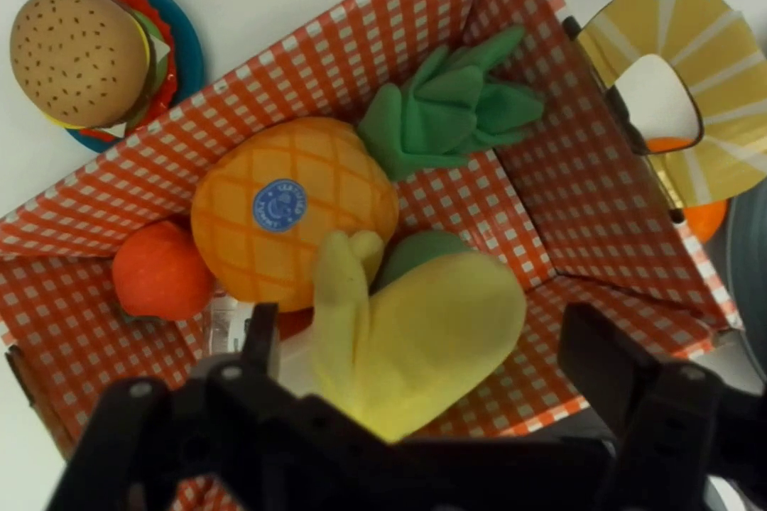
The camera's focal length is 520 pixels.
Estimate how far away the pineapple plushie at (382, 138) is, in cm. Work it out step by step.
Physical span ≈ 16.1 cm
Edge pixels: (214, 273), (522, 28)
Apparent span = √((522 − 214)² + (273 − 28)²) = 394 px
Depth = focal length × physical span ÷ apparent span = 520 × 16.1 ÷ 394 = 21.2 cm
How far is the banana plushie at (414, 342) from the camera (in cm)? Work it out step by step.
Physical span ≈ 7.0 cm
Edge pixels: (313, 324), (503, 359)
Apparent span = √((503 − 313)² + (359 − 324)²) = 193 px
Depth = focal length × physical span ÷ apparent span = 520 × 7.0 ÷ 193 = 18.9 cm
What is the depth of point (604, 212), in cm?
22.2
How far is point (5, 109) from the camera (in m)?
0.323
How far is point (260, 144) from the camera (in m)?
0.225
